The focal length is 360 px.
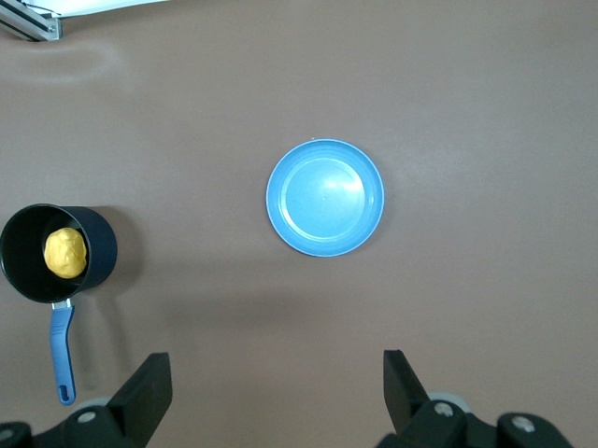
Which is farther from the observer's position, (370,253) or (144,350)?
(144,350)

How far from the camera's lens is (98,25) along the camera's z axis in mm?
660

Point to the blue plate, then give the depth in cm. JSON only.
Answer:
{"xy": [325, 197], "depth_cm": 62.2}

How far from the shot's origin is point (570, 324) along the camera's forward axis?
1.933ft

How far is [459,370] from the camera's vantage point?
61.4 cm

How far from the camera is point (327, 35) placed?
61.2cm

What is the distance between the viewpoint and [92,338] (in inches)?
27.26

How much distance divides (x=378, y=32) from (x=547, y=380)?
647 mm

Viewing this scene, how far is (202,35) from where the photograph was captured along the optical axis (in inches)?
25.14

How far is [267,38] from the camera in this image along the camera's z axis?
625 millimetres

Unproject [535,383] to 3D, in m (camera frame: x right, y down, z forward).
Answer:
(0.393, 0.265, 0.600)

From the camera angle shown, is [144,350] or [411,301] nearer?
[411,301]

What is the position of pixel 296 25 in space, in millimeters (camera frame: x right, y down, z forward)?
(-8, -344, 617)

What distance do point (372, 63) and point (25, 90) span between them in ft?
2.14

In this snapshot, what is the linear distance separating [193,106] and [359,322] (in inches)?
19.05

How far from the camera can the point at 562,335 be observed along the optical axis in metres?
0.59

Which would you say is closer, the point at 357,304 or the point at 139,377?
the point at 139,377

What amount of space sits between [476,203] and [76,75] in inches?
29.87
